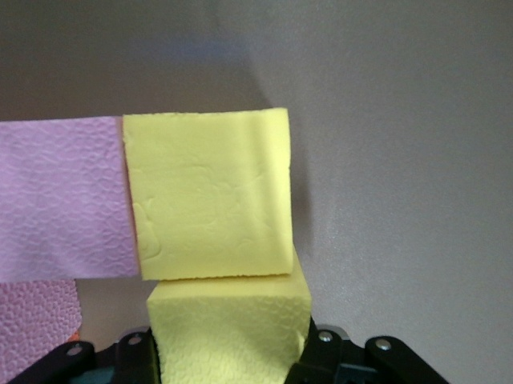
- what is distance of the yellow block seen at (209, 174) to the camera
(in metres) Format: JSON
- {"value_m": 0.108}
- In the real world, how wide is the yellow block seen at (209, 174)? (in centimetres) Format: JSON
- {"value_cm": 5.6}
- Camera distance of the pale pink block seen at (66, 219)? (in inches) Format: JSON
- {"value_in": 4.3}
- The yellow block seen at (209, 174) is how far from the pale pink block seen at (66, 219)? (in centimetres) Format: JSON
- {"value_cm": 5.4}
